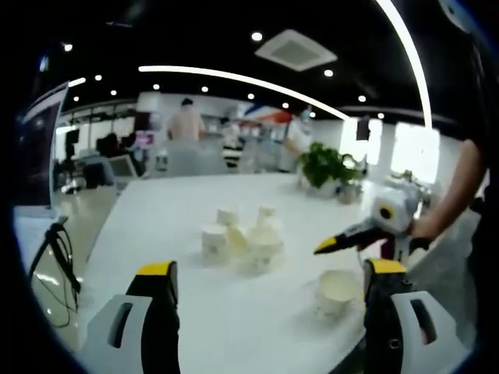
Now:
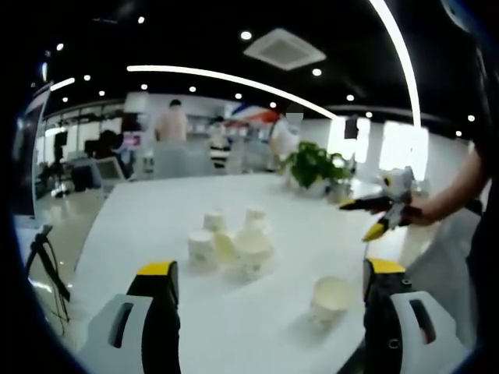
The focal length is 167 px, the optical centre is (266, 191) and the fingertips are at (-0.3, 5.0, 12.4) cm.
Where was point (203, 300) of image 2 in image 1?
[211, 292]
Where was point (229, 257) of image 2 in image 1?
[241, 250]
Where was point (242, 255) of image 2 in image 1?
[253, 249]
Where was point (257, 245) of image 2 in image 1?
[268, 240]
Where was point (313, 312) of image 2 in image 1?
[317, 305]
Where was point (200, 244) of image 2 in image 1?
[214, 236]
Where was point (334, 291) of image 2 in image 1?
[341, 282]
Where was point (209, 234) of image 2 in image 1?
[222, 228]
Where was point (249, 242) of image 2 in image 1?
[260, 237]
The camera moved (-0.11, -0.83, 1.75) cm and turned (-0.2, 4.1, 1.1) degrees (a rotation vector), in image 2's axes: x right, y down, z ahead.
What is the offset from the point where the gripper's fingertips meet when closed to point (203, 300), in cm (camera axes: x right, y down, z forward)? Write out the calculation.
Same point in image 1: (211, 292)
Lens distortion: too large to triangulate
Depth ≈ 23.3 cm
Right of the camera ≈ -11.1 cm
Down from the camera ≈ 19.2 cm
Offset = (right, down, depth) − fingertips = (-11.1, 19.2, 23.3) − (-0.3, 5.0, 12.4) = (-10.8, 14.2, 10.9) cm
If I closed now, would that point be between the fingertips? no
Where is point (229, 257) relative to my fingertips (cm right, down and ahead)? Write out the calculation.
Same point in image 1: (241, 250)
Lens distortion: small
With the camera's turn undone = (241, 250) rotated by (0.2, -4.1, -1.1) degrees = (230, 251)
Shift in y = 251 − 257 = -6 px, too small to triangulate
Depth ≈ 34.8 cm
Right of the camera ≈ -8.2 cm
Down from the camera ≈ 14.8 cm
Offset = (right, down, depth) − fingertips = (-8.2, 14.8, 34.8) − (-0.3, 5.0, 12.4) = (-7.9, 9.8, 22.4) cm
If I closed now, would that point be between the fingertips? no
